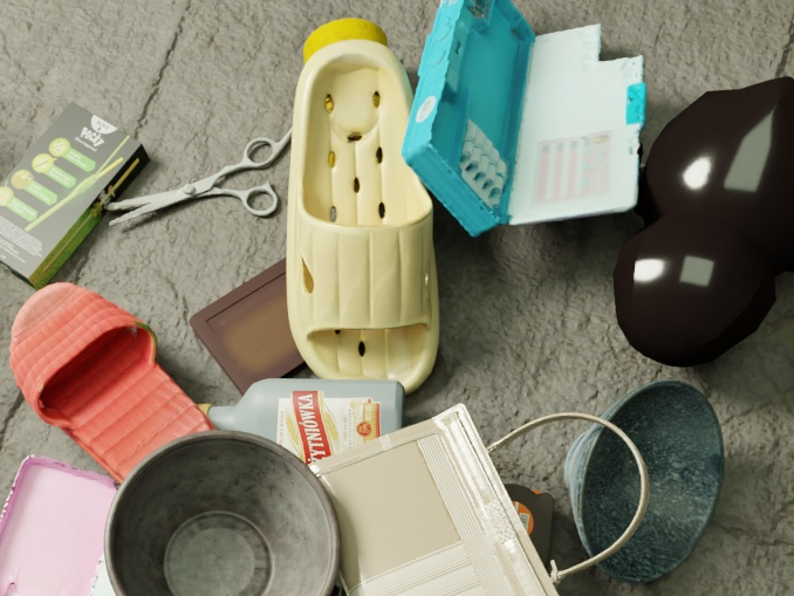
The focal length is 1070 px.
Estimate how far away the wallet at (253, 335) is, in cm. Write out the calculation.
Edges: (189, 322), (285, 262)
Real size parallel to the image plane ≈ 8.8 cm
Apparent size = √((285 - 189)² + (322 - 262)²) = 113 px
Distance from the camera = focal length · real size / apparent size = 1070 · 8.8 / 113 = 83.3 cm
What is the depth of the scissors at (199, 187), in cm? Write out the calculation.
Edges: (109, 223), (289, 144)
Real size parallel to the image plane ≈ 16.2 cm
Apparent size = √((289 - 109)² + (223 - 144)²) = 197 px
Distance from the camera = focal length · real size / apparent size = 1070 · 16.2 / 197 = 88.0 cm
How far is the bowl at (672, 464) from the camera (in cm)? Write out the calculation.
Edges: (648, 384), (648, 582)
Real size parallel to the image plane ≈ 13.3 cm
Apparent size = 582 - 384 = 198 px
Distance from the camera = focal length · real size / apparent size = 1070 · 13.3 / 198 = 71.9 cm
